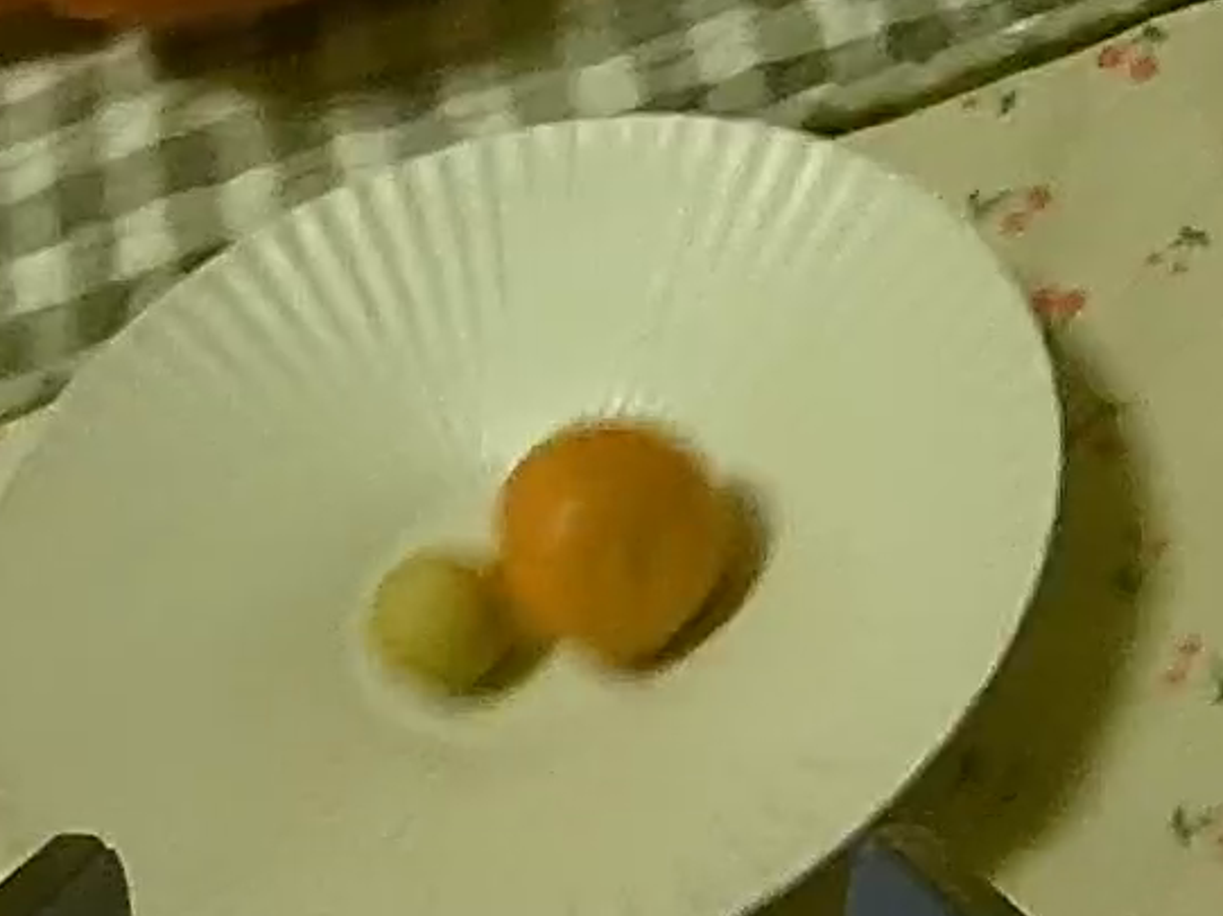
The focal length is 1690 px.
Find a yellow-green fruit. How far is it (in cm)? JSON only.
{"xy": [435, 616], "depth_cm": 30.2}
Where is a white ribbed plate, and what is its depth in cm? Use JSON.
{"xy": [347, 851], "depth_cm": 27.8}
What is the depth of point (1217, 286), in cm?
31.4
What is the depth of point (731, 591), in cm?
30.1
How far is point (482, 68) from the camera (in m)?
0.400
